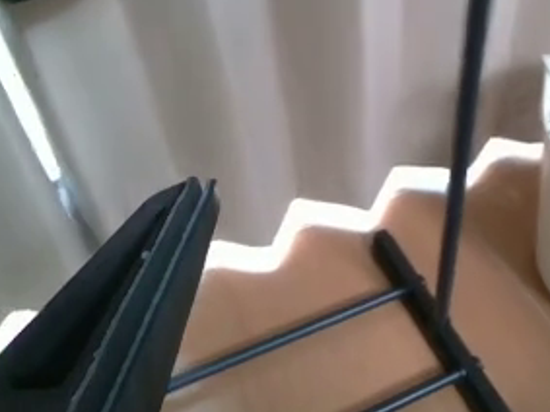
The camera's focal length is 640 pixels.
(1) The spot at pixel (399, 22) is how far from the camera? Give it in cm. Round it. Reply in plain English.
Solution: 94 cm.
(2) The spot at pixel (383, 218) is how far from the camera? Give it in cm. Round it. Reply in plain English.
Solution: I'd estimate 112 cm.
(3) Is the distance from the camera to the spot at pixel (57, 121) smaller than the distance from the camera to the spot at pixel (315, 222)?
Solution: Yes.
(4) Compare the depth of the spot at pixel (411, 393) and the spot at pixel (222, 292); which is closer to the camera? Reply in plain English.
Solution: The spot at pixel (411, 393).
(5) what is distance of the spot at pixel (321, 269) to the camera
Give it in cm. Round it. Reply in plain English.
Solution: It's roughly 106 cm from the lens.
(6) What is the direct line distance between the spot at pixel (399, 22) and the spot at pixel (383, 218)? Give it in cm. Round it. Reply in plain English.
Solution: The distance is about 35 cm.
